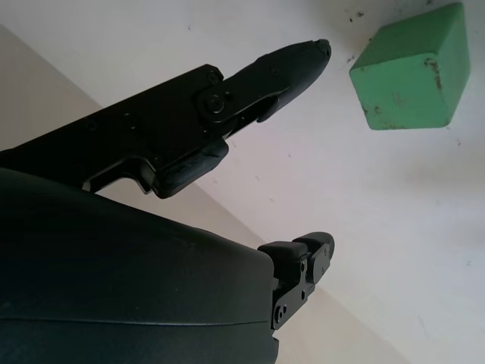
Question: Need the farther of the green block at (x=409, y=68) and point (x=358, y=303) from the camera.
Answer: point (x=358, y=303)

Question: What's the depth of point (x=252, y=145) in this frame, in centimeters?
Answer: ~39 centimeters

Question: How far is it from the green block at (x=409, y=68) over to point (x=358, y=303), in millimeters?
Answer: ~537 millimeters

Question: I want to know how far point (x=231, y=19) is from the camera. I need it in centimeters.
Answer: ~26 centimeters

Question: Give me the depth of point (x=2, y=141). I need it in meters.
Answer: ~0.57 meters

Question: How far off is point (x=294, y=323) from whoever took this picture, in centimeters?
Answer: ~61 centimeters

